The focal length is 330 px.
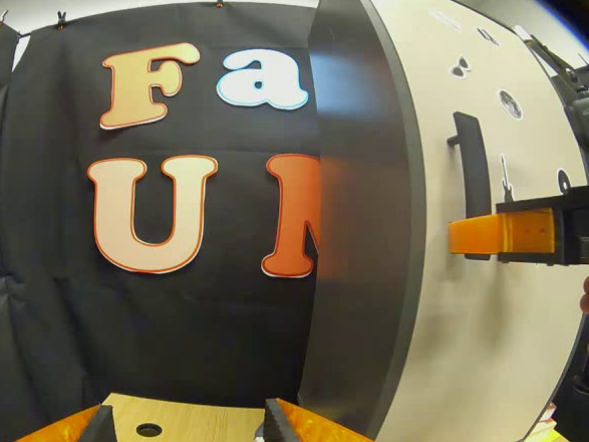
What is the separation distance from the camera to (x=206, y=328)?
2.223ft

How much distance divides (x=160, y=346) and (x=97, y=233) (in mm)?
353

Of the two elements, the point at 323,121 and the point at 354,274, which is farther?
the point at 323,121

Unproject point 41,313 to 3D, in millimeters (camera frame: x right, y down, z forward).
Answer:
(-638, 264, 601)

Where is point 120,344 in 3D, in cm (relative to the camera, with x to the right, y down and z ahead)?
(-42.0, 35.0, 65.8)

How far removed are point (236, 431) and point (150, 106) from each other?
0.907 m

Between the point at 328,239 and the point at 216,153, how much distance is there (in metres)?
0.371

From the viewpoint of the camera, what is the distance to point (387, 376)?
10.52 inches

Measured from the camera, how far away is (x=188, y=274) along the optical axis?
26.97 inches

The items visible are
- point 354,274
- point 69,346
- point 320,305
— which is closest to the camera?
point 354,274

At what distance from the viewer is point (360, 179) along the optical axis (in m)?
0.408

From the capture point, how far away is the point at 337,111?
48.8cm

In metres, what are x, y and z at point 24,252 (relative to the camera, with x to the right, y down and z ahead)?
(-0.668, 0.072, 0.593)

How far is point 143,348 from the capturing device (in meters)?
0.663

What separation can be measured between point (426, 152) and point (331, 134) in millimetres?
275

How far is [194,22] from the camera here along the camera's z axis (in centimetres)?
78.3

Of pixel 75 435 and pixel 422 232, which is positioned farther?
pixel 422 232

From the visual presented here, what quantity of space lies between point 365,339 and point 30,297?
0.791m

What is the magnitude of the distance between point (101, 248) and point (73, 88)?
0.543 m

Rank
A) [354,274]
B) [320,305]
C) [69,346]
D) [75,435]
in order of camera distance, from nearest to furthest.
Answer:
[75,435] < [354,274] < [320,305] < [69,346]

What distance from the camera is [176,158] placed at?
710 millimetres

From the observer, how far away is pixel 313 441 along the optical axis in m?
0.098

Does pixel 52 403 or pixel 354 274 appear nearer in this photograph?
pixel 354 274
